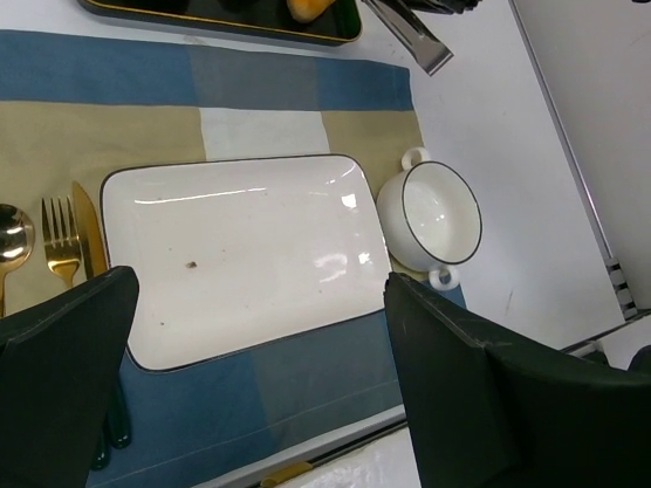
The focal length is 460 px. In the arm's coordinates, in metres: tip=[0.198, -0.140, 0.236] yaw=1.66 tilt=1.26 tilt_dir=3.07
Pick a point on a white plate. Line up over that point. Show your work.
White plate: pixel (254, 252)
Where the gripper would land: (130, 338)
Error right in the image ≈ 0.093 m
Error up in the image ≈ 0.077 m
Image right, in the arm's axes = (cos(yaw), sin(yaw)) = (cos(1.66), sin(1.66)) = (-0.089, 0.996)
Image up, in the arm's axes = (-sin(yaw), cos(yaw)) = (-0.996, -0.089)
Move = error right × image right + error up × image up = 0.093 × (-0.089, 0.996) + 0.077 × (-0.996, -0.089) = (-0.085, 0.086) m
New position = tip + move = (0.198, -0.140) + (-0.085, 0.086) = (0.113, -0.054) m
Distance to move = √((-0.085)² + 0.086²) = 0.121 m
Lined up already (within 0.02 m)? 0.121 ≥ 0.02, so no
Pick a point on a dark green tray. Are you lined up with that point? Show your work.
Dark green tray: pixel (214, 6)
Where the gripper would land: (130, 338)
Error right in the image ≈ 0.043 m
Error up in the image ≈ 0.325 m
Image right, in the arm's axes = (cos(yaw), sin(yaw)) = (cos(1.66), sin(1.66)) = (-0.089, 0.996)
Image up, in the arm's axes = (-sin(yaw), cos(yaw)) = (-0.996, -0.089)
Move = error right × image right + error up × image up = 0.043 × (-0.089, 0.996) + 0.325 × (-0.996, -0.089) = (-0.328, 0.014) m
New position = tip + move = (0.198, -0.140) + (-0.328, 0.014) = (-0.130, -0.126) m
Distance to move = √((-0.328)² + 0.014²) = 0.328 m
Lined up (within 0.02 m)? 0.328 ≥ 0.02, so no
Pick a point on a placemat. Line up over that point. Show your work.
Placemat: pixel (38, 111)
Where the gripper would land: (130, 338)
Error right in the image ≈ -0.089 m
Error up in the image ≈ 0.163 m
Image right, in the arm's axes = (cos(yaw), sin(yaw)) = (cos(1.66), sin(1.66)) = (-0.089, 0.996)
Image up, in the arm's axes = (-sin(yaw), cos(yaw)) = (-0.996, -0.089)
Move = error right × image right + error up × image up = -0.089 × (-0.089, 0.996) + 0.163 × (-0.996, -0.089) = (-0.154, -0.103) m
New position = tip + move = (0.198, -0.140) + (-0.154, -0.103) = (0.044, -0.243) m
Distance to move = √((-0.154)² + (-0.103)²) = 0.185 m
Lined up already (within 0.02 m)? 0.185 ≥ 0.02, so no
